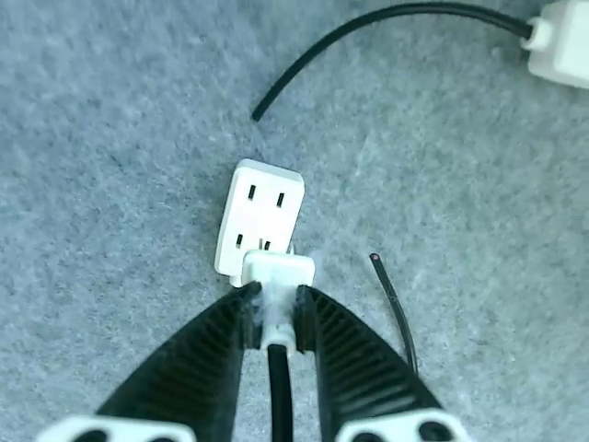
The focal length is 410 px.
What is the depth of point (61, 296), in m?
0.194
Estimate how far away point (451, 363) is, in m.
0.221
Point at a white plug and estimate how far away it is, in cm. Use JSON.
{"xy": [264, 200], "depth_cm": 17.1}
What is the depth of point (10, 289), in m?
0.191
